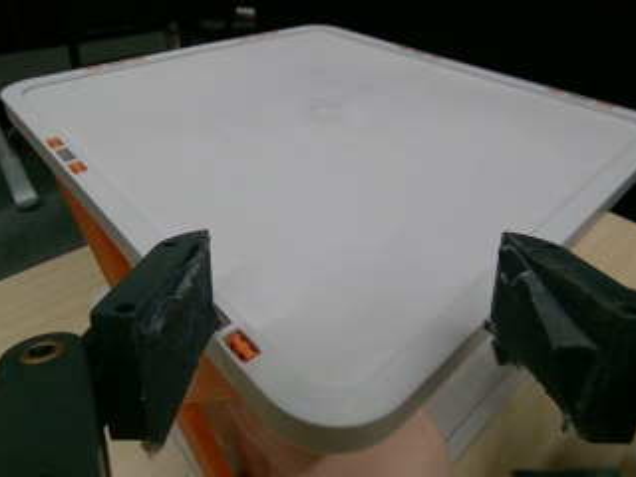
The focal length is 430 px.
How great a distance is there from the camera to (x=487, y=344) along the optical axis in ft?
1.00

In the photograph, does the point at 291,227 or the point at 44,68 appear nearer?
the point at 291,227

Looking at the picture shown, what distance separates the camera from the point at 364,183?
16.9 centimetres

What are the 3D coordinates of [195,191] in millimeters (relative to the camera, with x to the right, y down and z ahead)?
(-46, -17, 161)

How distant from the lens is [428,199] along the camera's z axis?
161 mm

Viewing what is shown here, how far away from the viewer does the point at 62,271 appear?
1.200 feet

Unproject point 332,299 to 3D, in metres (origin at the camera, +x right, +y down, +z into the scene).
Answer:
(0.004, 0.017, 0.121)

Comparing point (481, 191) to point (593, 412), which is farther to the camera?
point (481, 191)

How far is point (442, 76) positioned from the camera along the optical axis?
268 mm

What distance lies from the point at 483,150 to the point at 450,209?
5.4 cm

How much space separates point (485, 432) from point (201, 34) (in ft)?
6.22

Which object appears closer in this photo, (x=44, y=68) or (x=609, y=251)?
(x=609, y=251)

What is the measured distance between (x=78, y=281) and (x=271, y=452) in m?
0.24

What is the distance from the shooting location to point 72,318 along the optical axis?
0.33 metres

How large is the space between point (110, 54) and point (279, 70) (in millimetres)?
1673

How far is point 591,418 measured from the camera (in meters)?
0.07

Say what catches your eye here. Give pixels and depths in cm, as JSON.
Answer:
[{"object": "white lid", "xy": [344, 187], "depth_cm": 16.6}]

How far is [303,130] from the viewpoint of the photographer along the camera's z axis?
20.4 cm
